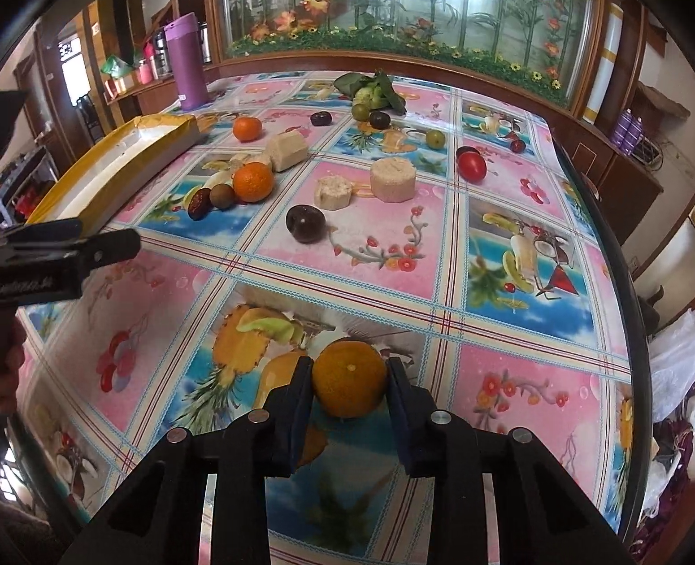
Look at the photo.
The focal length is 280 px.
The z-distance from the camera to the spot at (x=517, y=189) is 25 centimetres.
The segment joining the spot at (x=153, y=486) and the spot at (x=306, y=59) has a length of 142 centimetres.
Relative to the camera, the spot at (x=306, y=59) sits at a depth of 96 centimetres.
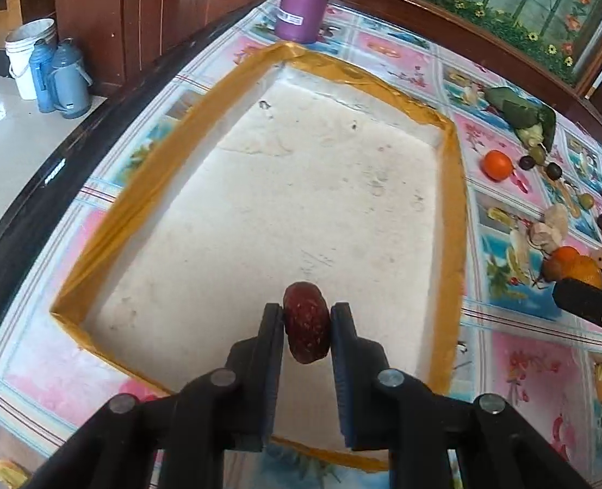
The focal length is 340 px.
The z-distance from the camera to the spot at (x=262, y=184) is 23 centimetres.
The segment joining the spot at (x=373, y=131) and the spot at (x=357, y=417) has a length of 28 centimetres.
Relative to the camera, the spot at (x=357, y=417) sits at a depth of 7 centimetres.
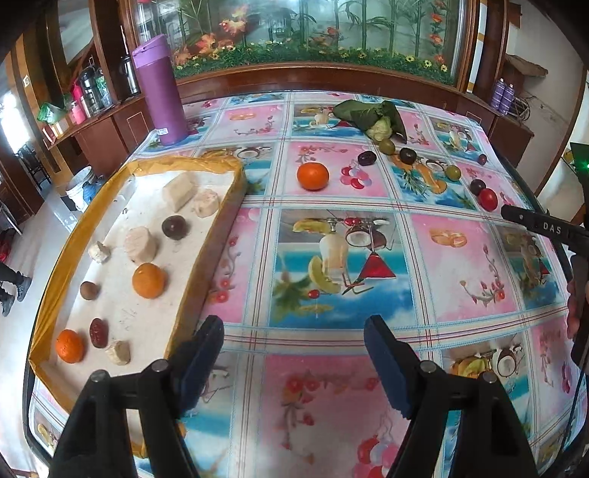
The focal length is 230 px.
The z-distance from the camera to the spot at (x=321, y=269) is 20 centimetres.
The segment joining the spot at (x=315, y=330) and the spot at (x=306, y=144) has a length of 27 centimetres.
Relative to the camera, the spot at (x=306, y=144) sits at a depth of 33 centimetres.
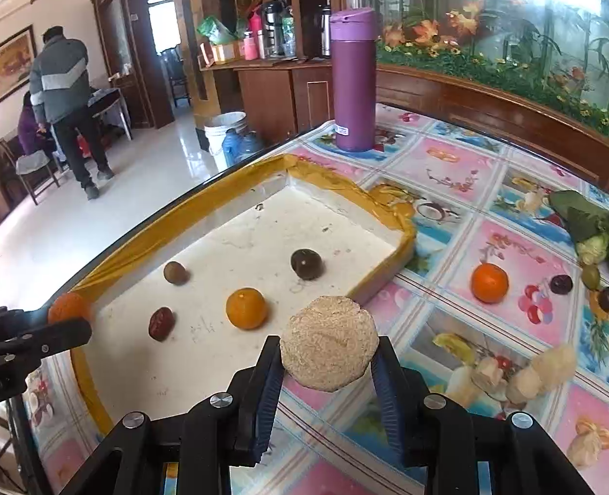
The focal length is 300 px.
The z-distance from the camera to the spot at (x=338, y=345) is 10 centimetres.
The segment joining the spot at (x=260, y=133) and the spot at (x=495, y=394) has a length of 174 centimetres.
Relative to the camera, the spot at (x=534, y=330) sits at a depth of 19 centimetres.
